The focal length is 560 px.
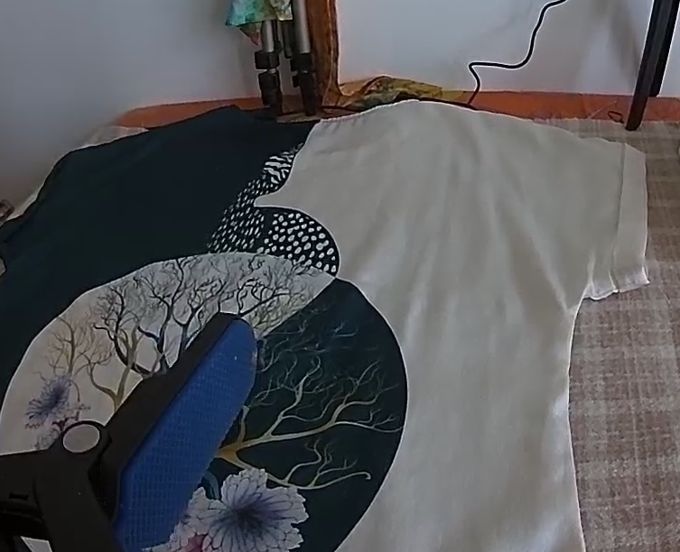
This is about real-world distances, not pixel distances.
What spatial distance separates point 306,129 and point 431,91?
0.192 m

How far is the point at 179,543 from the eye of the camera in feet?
0.913

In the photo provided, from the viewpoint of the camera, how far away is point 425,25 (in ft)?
1.933

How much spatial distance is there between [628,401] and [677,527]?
78 millimetres

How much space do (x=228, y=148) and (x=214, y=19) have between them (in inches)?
9.88

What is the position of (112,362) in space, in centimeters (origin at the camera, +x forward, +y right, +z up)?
(37.7, -16.6, -6.7)

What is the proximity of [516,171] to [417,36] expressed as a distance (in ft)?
0.934

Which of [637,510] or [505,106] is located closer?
[637,510]

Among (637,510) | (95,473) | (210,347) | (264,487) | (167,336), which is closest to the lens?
(95,473)

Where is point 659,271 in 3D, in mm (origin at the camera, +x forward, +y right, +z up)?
(330, 211, -3)

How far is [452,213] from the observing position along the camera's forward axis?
15.30 inches

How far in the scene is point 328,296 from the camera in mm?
368

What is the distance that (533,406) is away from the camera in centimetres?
28.4

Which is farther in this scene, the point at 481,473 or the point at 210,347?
the point at 481,473

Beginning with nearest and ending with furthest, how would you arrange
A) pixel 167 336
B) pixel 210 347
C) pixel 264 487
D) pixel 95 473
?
pixel 95 473
pixel 210 347
pixel 264 487
pixel 167 336

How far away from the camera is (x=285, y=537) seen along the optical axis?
0.272m

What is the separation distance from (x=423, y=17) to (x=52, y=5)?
1.862 feet

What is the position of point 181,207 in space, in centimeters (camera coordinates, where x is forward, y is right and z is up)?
(46.7, -13.8, 5.3)

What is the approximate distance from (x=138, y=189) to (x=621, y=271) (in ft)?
1.366

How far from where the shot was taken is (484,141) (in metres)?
0.434

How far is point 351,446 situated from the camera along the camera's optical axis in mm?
298

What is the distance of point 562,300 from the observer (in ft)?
1.052

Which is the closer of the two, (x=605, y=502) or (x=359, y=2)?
(x=605, y=502)
